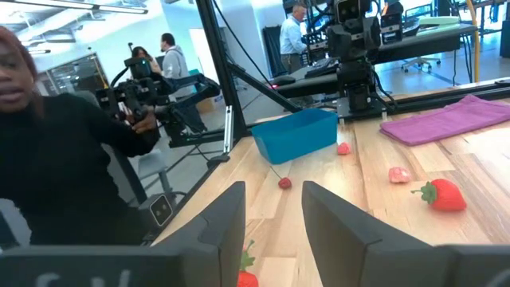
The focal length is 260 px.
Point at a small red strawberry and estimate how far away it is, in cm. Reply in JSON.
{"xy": [441, 194], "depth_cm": 31.6}
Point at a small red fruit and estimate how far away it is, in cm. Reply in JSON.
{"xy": [344, 147], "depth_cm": 54.4}
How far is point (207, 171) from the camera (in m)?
0.65
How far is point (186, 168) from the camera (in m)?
0.71
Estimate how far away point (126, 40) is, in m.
3.89
